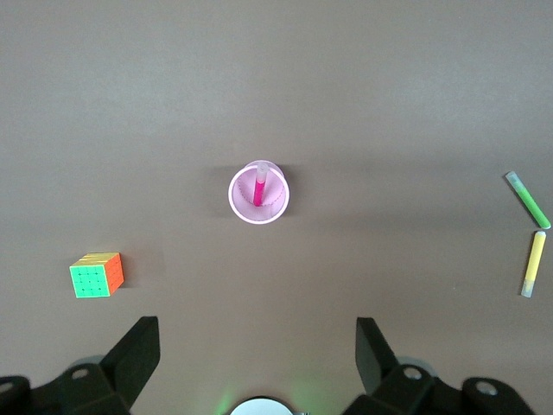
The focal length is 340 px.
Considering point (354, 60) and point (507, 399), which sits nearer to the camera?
point (507, 399)

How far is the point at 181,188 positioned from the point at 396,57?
0.425 meters

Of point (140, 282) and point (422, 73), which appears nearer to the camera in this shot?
point (422, 73)

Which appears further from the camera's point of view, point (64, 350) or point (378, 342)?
point (64, 350)

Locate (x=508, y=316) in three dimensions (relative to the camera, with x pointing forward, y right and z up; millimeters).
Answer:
(665, 460, -210)

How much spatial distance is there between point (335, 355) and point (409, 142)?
17.45 inches

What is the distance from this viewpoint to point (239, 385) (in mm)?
702

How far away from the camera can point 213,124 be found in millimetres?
571

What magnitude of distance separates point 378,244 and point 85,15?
2.058 ft

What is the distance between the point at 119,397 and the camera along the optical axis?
0.087m

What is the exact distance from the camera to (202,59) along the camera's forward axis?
21.47 inches

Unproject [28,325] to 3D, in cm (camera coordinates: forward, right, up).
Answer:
(66.3, -50.1, -22.8)

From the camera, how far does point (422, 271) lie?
63.9cm

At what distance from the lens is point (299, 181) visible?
23.47 inches

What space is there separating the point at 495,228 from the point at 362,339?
23.89 inches

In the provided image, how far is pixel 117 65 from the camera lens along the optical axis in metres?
0.547

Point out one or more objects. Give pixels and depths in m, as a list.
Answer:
- marker (258,191): 0.543 m
- cup (278,204): 0.552 m

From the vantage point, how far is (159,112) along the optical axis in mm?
566
